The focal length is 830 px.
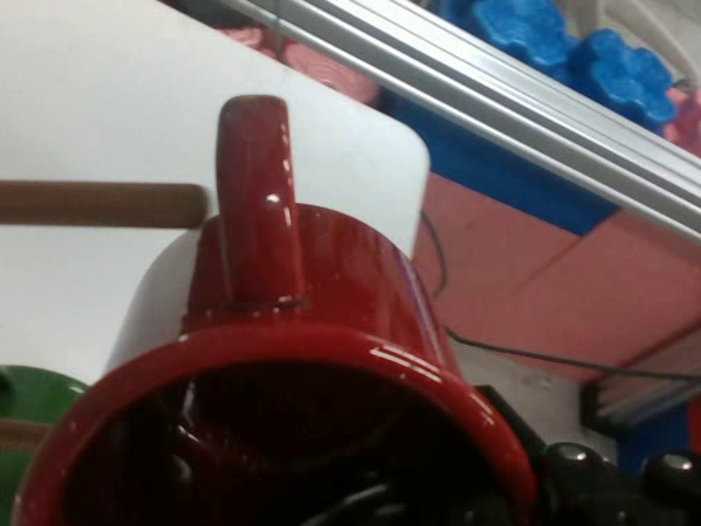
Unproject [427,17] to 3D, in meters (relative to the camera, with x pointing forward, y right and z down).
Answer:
(0.836, 0.076, -0.244)

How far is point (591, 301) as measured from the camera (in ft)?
3.79

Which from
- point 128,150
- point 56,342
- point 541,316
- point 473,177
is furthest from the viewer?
point 541,316

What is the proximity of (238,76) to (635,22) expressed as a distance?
140.5 centimetres

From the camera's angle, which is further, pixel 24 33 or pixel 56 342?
pixel 24 33

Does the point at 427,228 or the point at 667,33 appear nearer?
the point at 427,228

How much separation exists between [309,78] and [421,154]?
10.3 centimetres

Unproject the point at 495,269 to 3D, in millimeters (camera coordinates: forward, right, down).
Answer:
(1123, 196, 9)

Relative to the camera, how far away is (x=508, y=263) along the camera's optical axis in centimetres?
110.9

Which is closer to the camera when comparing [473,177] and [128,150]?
[128,150]

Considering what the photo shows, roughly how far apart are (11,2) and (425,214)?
0.61 m

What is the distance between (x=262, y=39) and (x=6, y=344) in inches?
21.67

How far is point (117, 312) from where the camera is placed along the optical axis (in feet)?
1.55

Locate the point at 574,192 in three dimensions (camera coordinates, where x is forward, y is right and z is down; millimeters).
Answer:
(989, 263, -82)

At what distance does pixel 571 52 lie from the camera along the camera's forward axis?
95.6 centimetres

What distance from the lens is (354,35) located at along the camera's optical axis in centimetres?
79.8

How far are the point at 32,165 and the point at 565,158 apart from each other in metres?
0.57

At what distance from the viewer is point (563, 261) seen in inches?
43.04

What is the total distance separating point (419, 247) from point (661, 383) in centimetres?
42.5

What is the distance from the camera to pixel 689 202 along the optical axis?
3.014 feet

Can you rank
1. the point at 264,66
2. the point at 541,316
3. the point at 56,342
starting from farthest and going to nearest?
the point at 541,316
the point at 264,66
the point at 56,342

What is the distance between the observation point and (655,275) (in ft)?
3.59

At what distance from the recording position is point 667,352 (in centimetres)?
121.3
